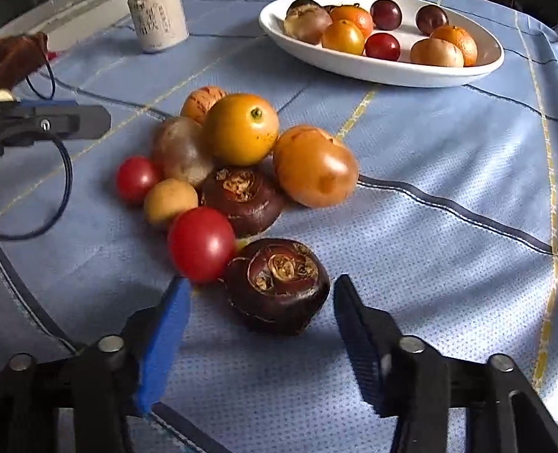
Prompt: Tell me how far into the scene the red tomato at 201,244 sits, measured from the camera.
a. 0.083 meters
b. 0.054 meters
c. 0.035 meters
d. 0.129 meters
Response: d. 0.129 meters

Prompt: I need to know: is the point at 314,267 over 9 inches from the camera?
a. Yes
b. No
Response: b. No

